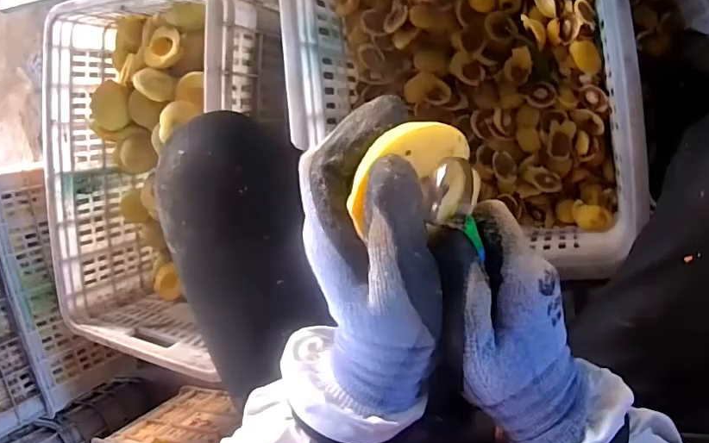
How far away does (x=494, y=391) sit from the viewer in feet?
0.833

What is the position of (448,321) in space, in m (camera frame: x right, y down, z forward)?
(0.044, 0.048, 0.246)

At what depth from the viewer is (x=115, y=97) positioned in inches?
29.24

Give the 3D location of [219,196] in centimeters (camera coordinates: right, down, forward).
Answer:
(-10.4, -1.8, 40.2)

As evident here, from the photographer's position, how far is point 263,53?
0.688 meters

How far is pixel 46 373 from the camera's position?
0.879m

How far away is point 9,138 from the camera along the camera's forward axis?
3.832ft

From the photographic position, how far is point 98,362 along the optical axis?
1.026 m

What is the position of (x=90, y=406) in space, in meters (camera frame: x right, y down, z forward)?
(-0.585, 0.429, 1.028)

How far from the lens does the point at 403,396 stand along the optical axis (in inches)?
10.85

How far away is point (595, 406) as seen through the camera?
0.262m

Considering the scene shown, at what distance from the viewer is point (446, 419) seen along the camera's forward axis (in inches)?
12.11
